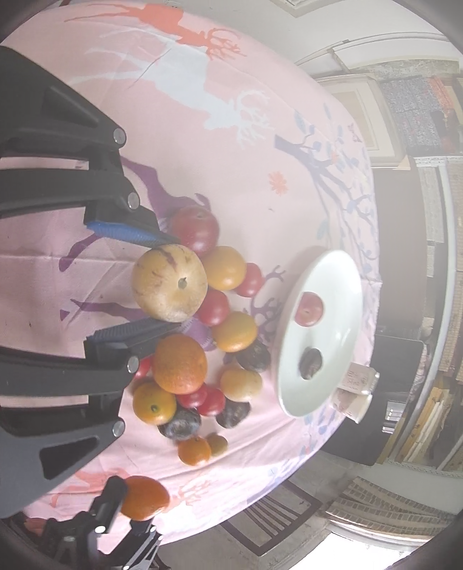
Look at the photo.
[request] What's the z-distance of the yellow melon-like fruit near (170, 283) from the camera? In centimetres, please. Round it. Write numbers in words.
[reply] Ten centimetres.
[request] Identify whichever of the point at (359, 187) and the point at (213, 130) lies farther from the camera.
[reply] The point at (359, 187).
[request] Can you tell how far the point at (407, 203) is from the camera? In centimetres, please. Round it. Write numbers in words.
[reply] Seventy-six centimetres.
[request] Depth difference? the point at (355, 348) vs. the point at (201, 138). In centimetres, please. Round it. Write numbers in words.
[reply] Twenty-eight centimetres.
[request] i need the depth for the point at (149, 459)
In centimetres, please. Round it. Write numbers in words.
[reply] Sixteen centimetres.
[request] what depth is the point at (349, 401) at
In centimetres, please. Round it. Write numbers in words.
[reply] Thirty-seven centimetres.
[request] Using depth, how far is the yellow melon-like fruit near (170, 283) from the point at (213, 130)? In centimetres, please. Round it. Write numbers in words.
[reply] Seventeen centimetres.
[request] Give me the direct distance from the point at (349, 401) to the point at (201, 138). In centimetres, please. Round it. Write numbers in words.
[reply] Fifty-three centimetres.
